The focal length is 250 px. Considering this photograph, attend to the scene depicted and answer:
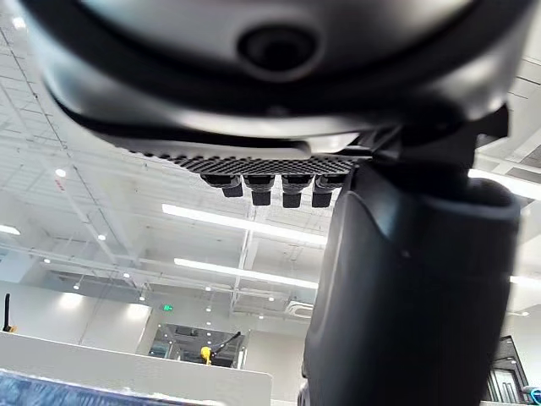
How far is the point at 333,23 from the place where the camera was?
3.9cm

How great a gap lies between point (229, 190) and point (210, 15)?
11.6 centimetres

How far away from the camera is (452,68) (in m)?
0.041

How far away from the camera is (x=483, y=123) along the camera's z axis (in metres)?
0.048

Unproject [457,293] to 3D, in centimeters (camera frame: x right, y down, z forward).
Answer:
(3.0, 1.3, 4.3)

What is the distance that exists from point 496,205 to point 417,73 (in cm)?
2.6

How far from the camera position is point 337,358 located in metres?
0.054

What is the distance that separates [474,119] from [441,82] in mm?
12

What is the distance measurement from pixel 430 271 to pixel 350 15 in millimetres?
43

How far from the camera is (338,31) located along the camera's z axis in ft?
0.130

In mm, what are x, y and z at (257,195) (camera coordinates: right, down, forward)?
(-16, -14, 163)

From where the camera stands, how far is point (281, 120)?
48 mm

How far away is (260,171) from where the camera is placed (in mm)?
89

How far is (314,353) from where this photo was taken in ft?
0.203

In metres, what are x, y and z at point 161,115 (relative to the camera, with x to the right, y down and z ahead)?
(-0.023, -0.019, 0.048)

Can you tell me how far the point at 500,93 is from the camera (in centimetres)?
4.5

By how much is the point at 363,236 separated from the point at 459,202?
0.056ft

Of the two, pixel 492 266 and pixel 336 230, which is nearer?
pixel 492 266

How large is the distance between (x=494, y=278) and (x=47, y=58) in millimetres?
84
